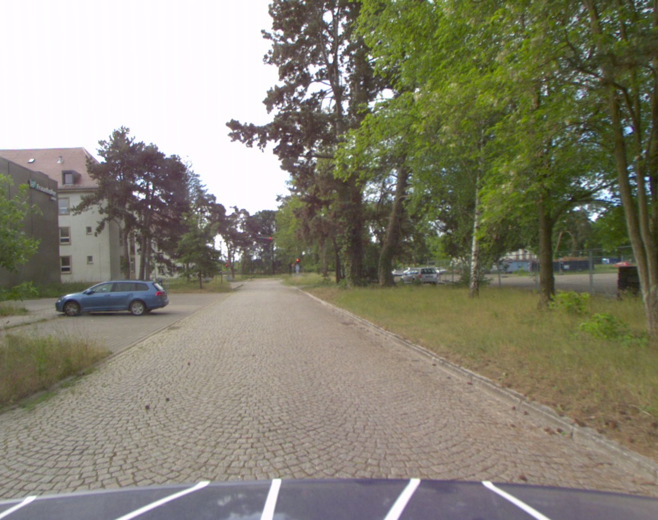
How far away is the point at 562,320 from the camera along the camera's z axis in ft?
31.4

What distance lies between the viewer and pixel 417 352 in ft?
26.8

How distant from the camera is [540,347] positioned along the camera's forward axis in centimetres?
711

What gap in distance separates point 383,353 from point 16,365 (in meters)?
6.96

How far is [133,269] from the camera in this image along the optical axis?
53540 millimetres

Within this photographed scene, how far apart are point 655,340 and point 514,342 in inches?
72.4

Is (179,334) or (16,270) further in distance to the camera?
(179,334)

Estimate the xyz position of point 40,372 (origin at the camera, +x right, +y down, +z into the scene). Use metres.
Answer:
(-4.44, 1.72, 5.68)

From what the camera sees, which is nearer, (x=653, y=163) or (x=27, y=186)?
(x=653, y=163)

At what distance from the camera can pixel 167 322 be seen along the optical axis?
1475 centimetres

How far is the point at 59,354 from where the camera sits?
6.79 m

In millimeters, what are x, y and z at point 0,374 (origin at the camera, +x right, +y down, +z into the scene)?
(-4887, 1688, 5411)

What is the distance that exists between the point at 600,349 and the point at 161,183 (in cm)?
4187

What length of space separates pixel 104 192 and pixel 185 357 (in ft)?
134

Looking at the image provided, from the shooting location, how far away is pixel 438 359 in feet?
24.3

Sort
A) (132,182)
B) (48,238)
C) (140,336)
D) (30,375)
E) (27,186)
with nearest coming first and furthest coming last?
(30,375), (140,336), (27,186), (48,238), (132,182)

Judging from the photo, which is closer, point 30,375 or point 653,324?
point 30,375

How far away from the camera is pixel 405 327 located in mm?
10581

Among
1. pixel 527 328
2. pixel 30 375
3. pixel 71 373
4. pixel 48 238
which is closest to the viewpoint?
pixel 30 375

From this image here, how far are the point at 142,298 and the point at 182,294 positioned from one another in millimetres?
18325

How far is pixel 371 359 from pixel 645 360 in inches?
158

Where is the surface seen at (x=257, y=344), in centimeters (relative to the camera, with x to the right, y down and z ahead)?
(-176, 199, 942)

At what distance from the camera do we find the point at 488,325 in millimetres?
10057
